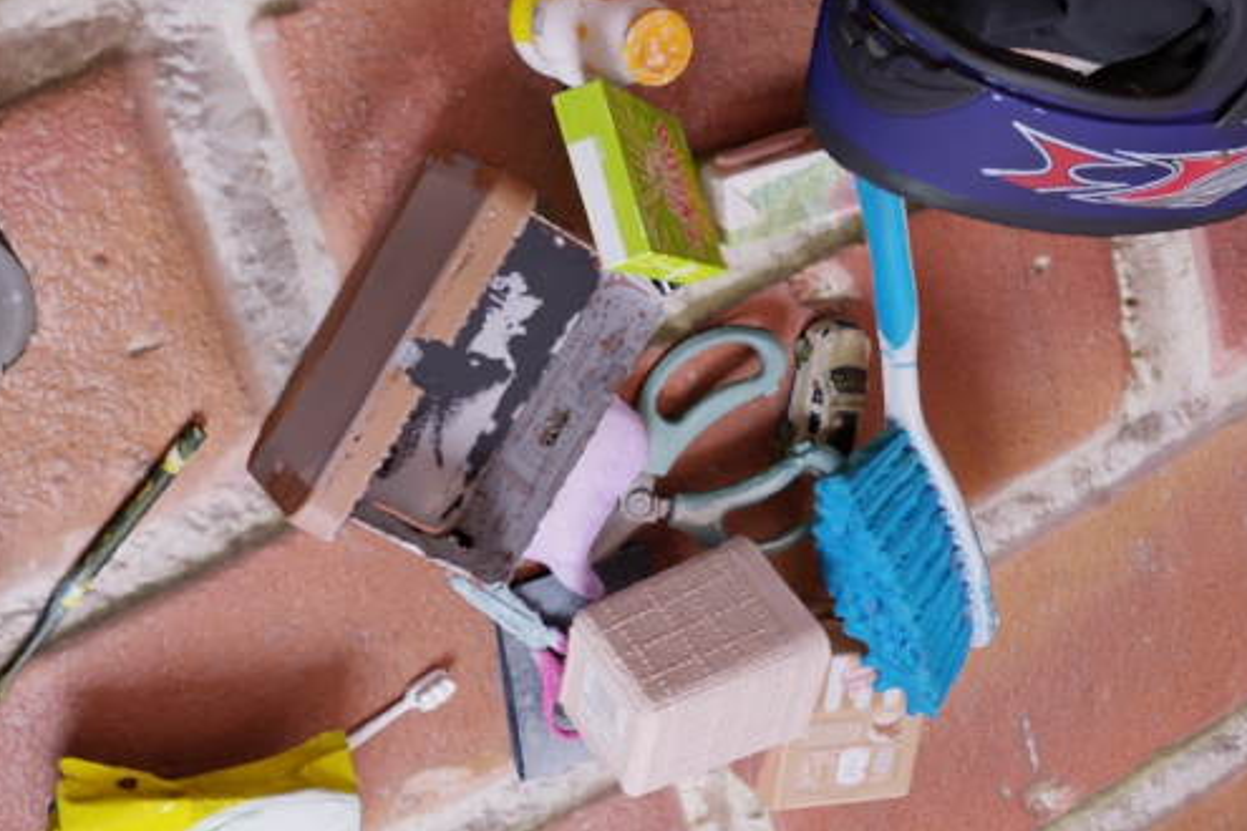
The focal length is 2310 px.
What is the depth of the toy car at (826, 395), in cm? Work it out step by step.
Endpoints: (824, 313), (798, 455)
Real size ≈ 8.0 cm
Size in the image = sqrt((824 - 798)^2 + (455 - 313)^2) = 144 px
Depth = focal length * real size / size in the image = 2310 * 8.0 / 144 = 128.3 cm
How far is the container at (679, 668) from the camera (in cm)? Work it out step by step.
Endpoints: (573, 728), (816, 618)
Real size ≈ 14.0 cm
Size in the image = sqrt((816 - 573)^2 + (728 - 618)^2) = 267 px
Depth = focal length * real size / size in the image = 2310 * 14.0 / 267 = 121.1 cm
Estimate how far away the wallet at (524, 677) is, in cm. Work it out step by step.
Endpoints: (604, 559), (530, 780)
Real size ≈ 12.9 cm
Size in the image = sqrt((604 - 530)^2 + (780 - 559)^2) = 233 px
Depth = focal length * real size / size in the image = 2310 * 12.9 / 233 = 127.9 cm
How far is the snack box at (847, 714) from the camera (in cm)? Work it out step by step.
Endpoints: (830, 618), (830, 806)
Real size ≈ 10.8 cm
Size in the image = 806 - 618 = 188 px
Depth = focal length * real size / size in the image = 2310 * 10.8 / 188 = 132.7 cm
